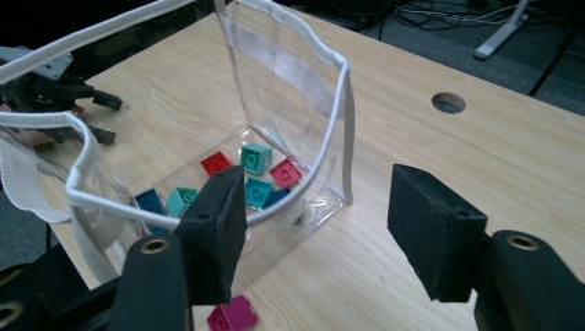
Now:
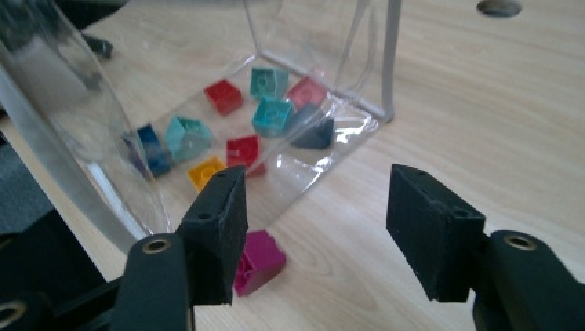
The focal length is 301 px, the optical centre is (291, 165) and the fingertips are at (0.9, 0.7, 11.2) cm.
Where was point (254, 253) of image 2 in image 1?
[232, 315]
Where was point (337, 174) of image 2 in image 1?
[303, 248]
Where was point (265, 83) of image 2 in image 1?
[253, 160]
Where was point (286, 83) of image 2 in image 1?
[269, 159]
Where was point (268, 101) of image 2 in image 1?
[253, 180]
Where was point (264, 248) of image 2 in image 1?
[240, 312]
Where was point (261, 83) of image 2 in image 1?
[250, 160]
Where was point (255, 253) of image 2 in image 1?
[233, 316]
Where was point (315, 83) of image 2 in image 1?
[292, 164]
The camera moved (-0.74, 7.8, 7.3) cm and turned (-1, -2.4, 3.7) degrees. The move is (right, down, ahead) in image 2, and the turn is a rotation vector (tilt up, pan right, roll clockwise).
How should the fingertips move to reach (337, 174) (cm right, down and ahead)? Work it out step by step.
Same point in image 1: (303, 248)
Lens distortion: small
With the camera's turn undone = (303, 248) rotated by (1, 2.4, -3.7) degrees = (321, 241)
Disparity in y = 241 - 174 = 67 px
Pixels from centre = 241 - 165 = 76 px
Depth = (focal length × move down - pixels from centre × move ahead) / disparity = (301 × 7.8 - 76 × 7.3) / 67 = (2347.8 - 554.8) / 67 = 1793 / 67 = 26.8 cm
Right of the camera = (x - centre x) × depth / focal length = (337 - 291) × 26.8 / 301 = 4.1 cm
Down from the camera = (y - centre y) × depth / focal length = (174 - 165) × 26.8 / 301 = 0.8 cm
Offset = (right, down, depth) - fingertips = (4.1, 0.8, 26.8) - (0.9, 0.7, 11.2) = (3.2, 0.1, 15.6) cm
Between the fingers? no
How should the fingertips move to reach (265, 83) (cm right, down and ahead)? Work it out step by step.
Same point in image 1: (253, 160)
Lens distortion: small
With the camera's turn undone = (253, 160) rotated by (1, 2.4, -3.7) degrees = (265, 157)
Disparity in y = 157 - 83 = 74 px
Pixels from centre = 157 - 165 = -8 px
Depth = (focal length × move down - pixels from centre × move ahead) / disparity = (301 × 7.8 - (-8) × 7.3) / 74 = (2347.8 - (-58.4)) / 74 = 2406.2 / 74 = 32.5 cm
Right of the camera = (x - centre x) × depth / focal length = (265 - 291) × 32.5 / 301 = -2.8 cm
Down from the camera = (y - centre y) × depth / focal length = (83 - 165) × 32.5 / 301 = -8.9 cm
Offset = (right, down, depth) - fingertips = (-2.8, -8.9, 32.5) - (0.9, 0.7, 11.2) = (-3.7, -9.6, 21.3) cm
Between the fingers? no
